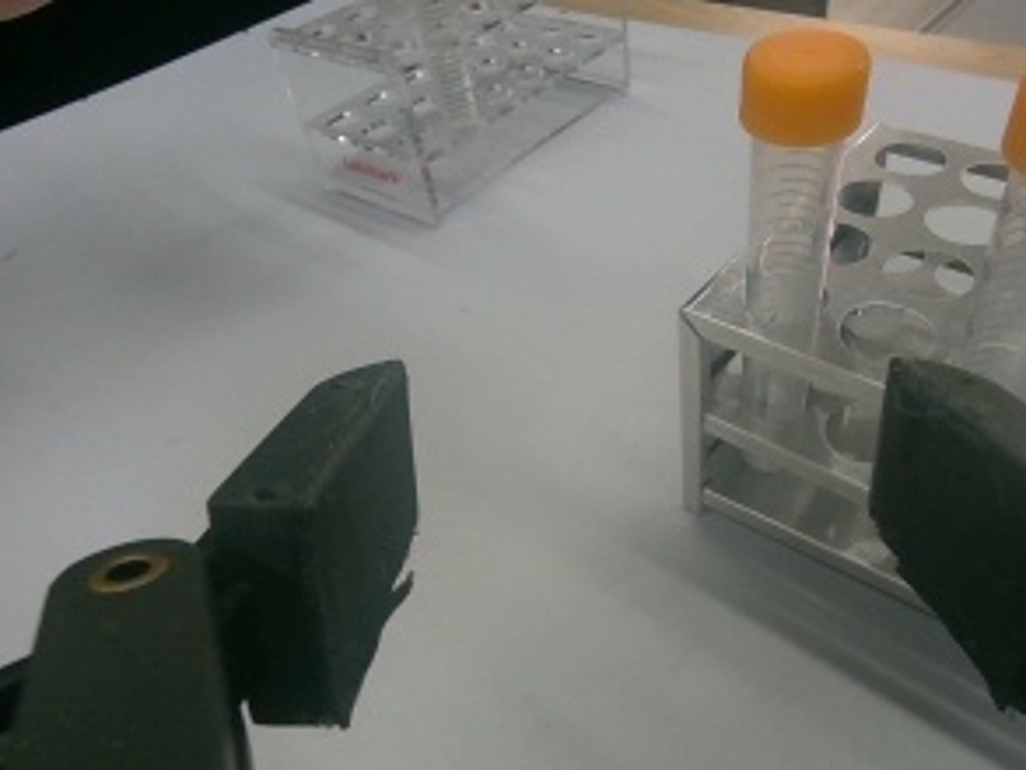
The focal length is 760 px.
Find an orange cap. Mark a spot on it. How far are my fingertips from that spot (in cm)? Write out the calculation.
Where the fingertips would meet: at (650, 478), depth ≈ 11.2 cm
Orange cap: at (807, 68), depth ≈ 12.2 cm
Forward = object depth - fingertip depth = 12.2 - 11.2 = 1.0 cm
Right of the fingertips ≈ 2.6 cm
Down from the fingertips ≈ -6.5 cm
Distance = √(forward² + right² + down²) = √(1.0² + 2.6² + (-6.5)²) = 7.1 cm
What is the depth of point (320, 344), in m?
0.29
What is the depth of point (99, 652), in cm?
5.9
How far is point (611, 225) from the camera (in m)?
0.33
